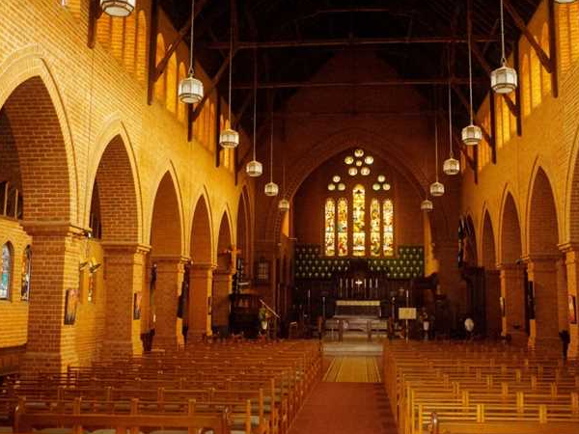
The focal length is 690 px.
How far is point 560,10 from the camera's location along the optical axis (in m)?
14.8

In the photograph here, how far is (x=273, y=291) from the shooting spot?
28822mm

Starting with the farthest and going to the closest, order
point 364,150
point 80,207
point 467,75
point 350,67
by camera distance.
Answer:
point 364,150, point 350,67, point 467,75, point 80,207

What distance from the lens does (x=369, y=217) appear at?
116ft

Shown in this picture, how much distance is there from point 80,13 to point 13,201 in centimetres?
564

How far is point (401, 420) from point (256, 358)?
12.6 ft

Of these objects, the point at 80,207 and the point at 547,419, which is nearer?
the point at 547,419

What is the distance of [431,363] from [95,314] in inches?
459

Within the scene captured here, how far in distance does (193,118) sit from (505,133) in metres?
9.32

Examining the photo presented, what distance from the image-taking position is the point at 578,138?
44.3ft

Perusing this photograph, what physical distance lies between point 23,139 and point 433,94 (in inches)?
756

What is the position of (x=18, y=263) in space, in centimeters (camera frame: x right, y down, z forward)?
(-624, 108, 1618)

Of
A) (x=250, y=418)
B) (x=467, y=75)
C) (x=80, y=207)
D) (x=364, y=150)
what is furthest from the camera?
(x=364, y=150)

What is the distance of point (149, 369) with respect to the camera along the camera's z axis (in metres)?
10.4

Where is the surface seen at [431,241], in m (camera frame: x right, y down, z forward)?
(6.36, 1.10, 30.73)

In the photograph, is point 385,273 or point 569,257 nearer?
point 569,257

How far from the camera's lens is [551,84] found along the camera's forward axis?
15245mm

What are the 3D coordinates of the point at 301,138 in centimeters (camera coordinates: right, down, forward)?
(51, -332, 2923)

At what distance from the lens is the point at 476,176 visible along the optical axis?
25.2m

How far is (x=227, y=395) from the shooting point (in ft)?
25.4

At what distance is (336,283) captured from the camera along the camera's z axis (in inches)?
1322

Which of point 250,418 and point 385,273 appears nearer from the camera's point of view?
point 250,418

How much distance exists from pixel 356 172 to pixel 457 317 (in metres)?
10.9
